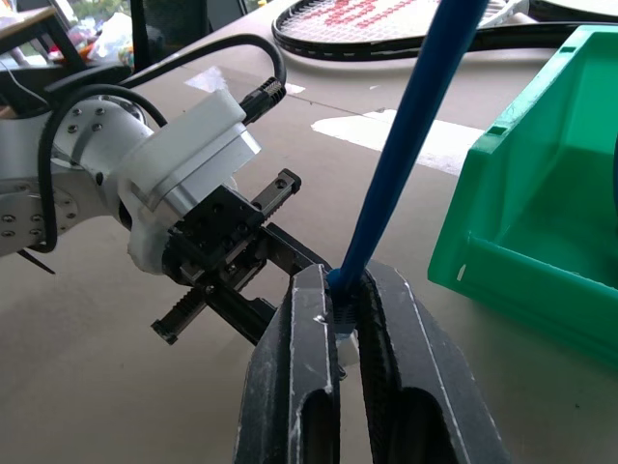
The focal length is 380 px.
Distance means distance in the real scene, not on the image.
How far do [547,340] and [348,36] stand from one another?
1.381 feet

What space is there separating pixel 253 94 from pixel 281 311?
117mm

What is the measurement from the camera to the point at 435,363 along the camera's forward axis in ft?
0.203

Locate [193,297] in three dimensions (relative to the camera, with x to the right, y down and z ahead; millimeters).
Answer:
(-55, 32, 187)

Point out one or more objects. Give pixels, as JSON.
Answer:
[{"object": "blue cable", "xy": [411, 134]}]

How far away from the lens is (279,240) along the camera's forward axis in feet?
0.646

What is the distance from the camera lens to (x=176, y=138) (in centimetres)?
13.5

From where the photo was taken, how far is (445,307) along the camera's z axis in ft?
0.670

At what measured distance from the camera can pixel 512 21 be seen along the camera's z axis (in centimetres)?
39.4

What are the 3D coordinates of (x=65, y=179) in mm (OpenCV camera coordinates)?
(-127, -28, 200)

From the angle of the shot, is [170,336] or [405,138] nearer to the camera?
[405,138]

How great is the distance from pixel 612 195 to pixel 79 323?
354mm

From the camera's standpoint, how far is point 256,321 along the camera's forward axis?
17.1 centimetres

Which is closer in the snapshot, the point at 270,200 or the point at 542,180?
the point at 270,200

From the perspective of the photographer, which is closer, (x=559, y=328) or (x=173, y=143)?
(x=173, y=143)

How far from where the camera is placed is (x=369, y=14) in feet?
1.666

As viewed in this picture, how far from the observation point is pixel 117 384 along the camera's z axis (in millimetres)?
224

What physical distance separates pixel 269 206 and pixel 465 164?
97 millimetres
